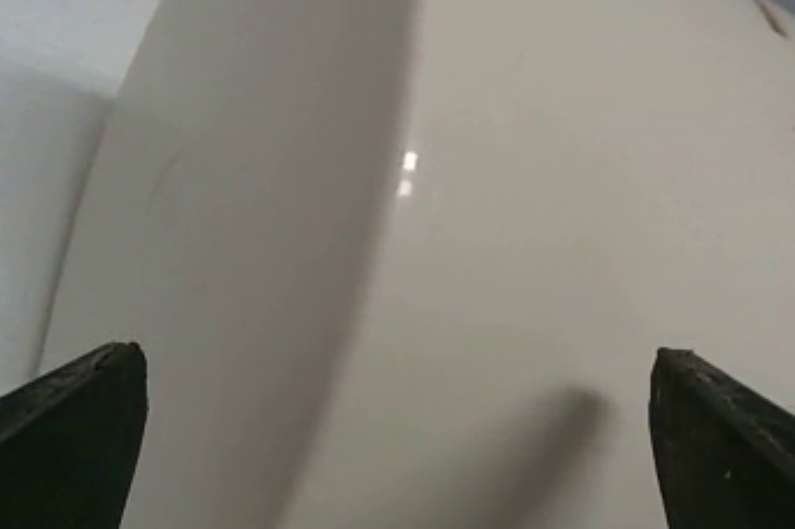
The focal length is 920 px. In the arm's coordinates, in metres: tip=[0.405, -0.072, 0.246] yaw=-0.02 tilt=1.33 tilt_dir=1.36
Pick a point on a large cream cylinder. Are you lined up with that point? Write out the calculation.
Large cream cylinder: at (455, 145)
Where the gripper would land, going straight down: (392, 368)
Offset right in the image ~ -0.008 m, after correcting for the viewing angle (in raw pixels, the point is right of the landing spot)
Offset up in the image ~ 0.027 m
Image right, in the arm's axes = (cos(yaw), sin(yaw)) = (cos(-0.02), sin(-0.02)) = (1.000, -0.020)
Image up, in the arm's axes = (-sin(yaw), cos(yaw)) = (0.020, 1.000)
Move = offset right * image right + offset up * image up = -0.008 * (1.000, -0.020) + 0.027 * (0.020, 1.000) = (-0.007, 0.027) m
Target = tip + move = (0.405, -0.072) + (-0.007, 0.027) = (0.398, -0.045) m
Distance to move = sqrt((-0.007)**2 + 0.027**2) = 0.028 m
Lined up (within 0.02 m)? 0.028 >= 0.02, so no
